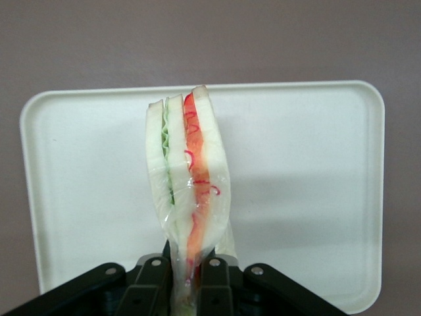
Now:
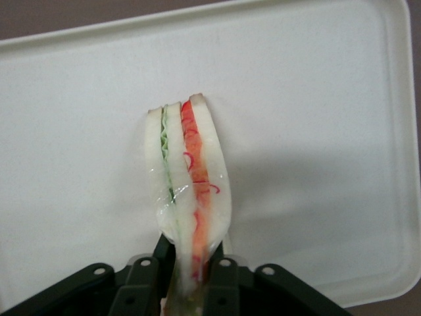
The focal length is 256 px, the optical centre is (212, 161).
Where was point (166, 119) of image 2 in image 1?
moved
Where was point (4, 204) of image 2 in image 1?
[69, 207]
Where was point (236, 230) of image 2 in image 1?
[244, 248]
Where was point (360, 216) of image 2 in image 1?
[337, 249]
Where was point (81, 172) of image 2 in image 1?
[133, 191]
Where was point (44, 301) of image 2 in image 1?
on the gripper
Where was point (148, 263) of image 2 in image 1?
on the gripper
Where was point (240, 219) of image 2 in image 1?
[248, 241]
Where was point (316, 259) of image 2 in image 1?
[301, 278]
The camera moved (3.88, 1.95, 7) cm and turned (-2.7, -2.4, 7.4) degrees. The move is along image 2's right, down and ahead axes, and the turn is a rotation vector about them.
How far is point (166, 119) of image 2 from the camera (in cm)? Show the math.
Same point in image 1: it moved, so can't triangulate
Depth by eye ≈ 15.8 cm
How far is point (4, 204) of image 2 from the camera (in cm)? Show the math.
Same point in image 1: (69, 207)
Lens distortion: small
With the camera's turn undone = (69, 207) rotated by (2.7, 2.4, -7.4) degrees = (90, 211)
Parallax in x = 90 - 4 = 86 px
Pixels from centre = 90 - 212 = -122 px
Depth = (focal length × move right - pixels from centre × move ahead) / parallax = (256 × 3.88 - (-122) × 7) / 86 = (993.28 - (-854)) / 86 = 1847.28 / 86 = 21.5 cm
